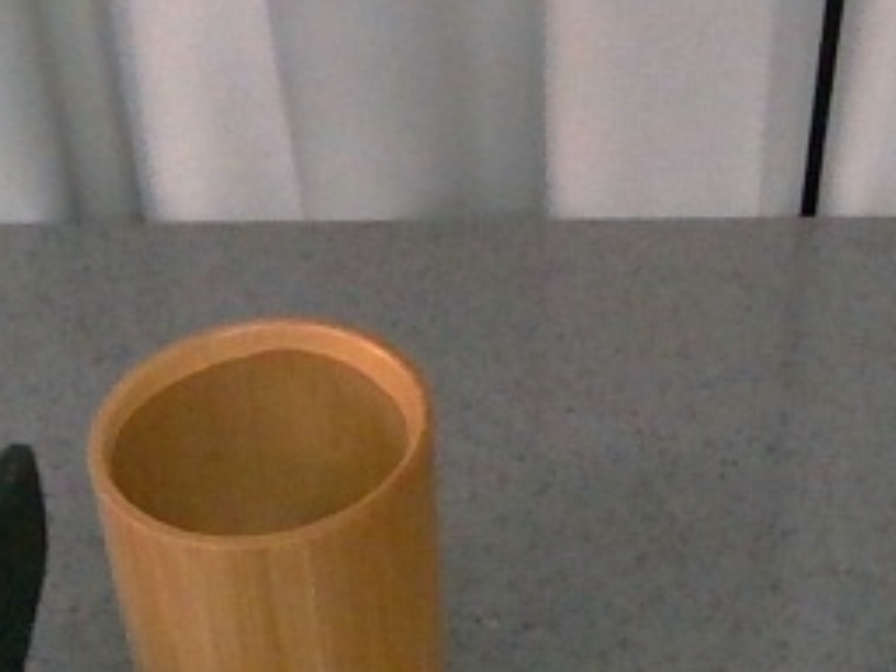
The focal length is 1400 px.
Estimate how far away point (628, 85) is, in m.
0.62
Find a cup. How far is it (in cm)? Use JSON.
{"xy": [267, 446], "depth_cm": 37.4}
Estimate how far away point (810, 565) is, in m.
0.46
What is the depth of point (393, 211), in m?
0.67
